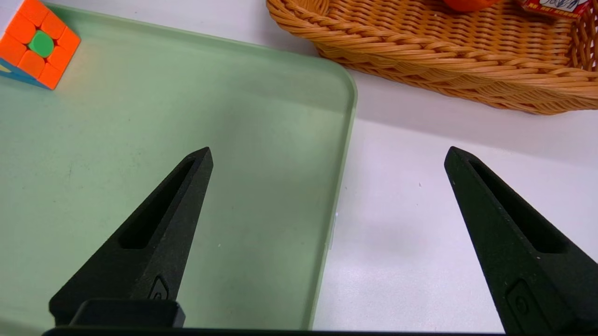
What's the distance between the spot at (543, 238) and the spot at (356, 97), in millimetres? 203 mm
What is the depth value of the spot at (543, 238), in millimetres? 76 mm
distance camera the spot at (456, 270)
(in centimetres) 23.6 cm
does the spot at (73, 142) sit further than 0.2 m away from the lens Yes
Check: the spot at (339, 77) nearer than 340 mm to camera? Yes
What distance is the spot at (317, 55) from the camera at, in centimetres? 28.0 cm
